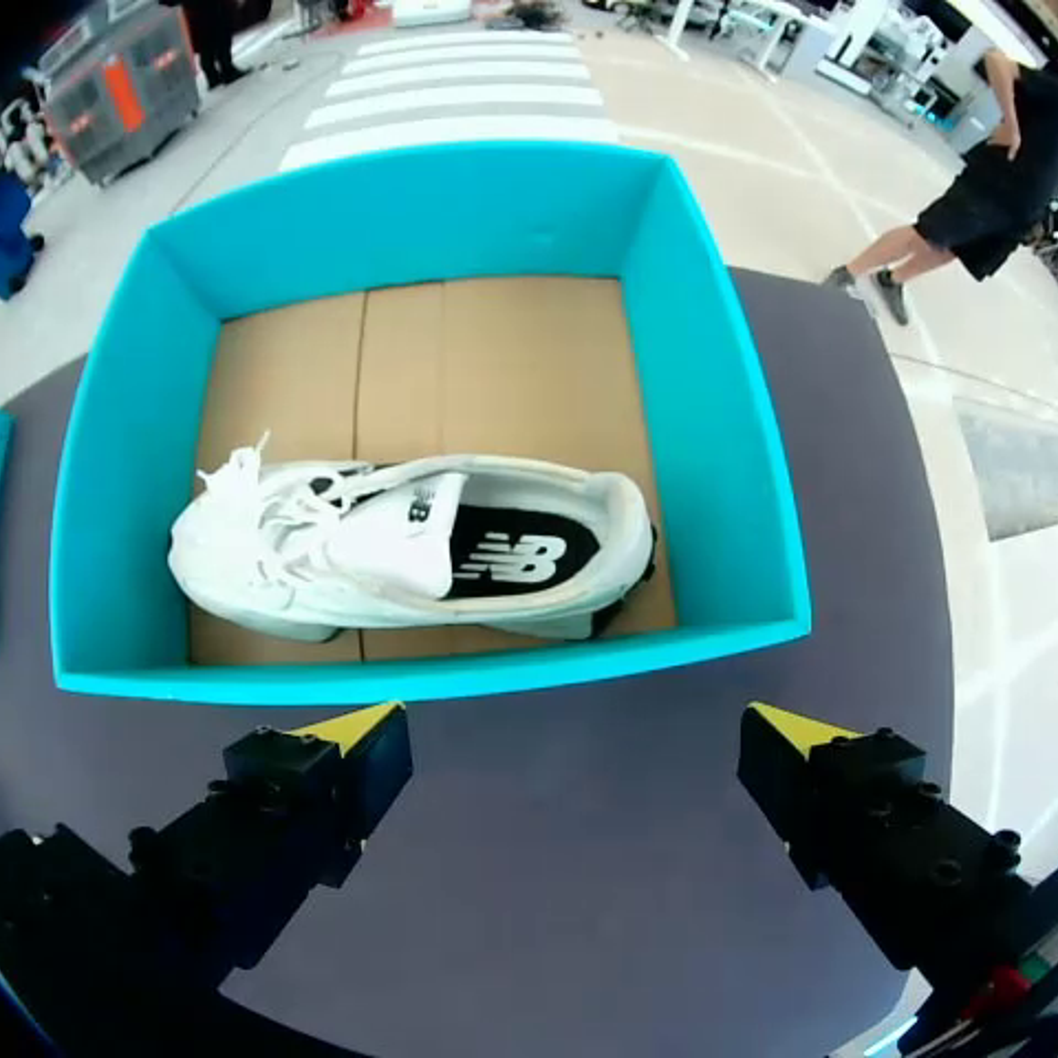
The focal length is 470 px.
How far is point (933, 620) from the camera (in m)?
0.357
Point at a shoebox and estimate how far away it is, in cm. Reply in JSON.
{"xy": [373, 307], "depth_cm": 30.7}
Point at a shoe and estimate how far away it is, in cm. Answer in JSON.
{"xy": [891, 292], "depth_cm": 147.4}
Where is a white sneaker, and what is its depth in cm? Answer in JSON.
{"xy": [519, 545], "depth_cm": 25.5}
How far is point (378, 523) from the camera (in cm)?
19.0
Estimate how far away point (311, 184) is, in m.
0.189
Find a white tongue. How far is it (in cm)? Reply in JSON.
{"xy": [393, 541], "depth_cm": 18.6}
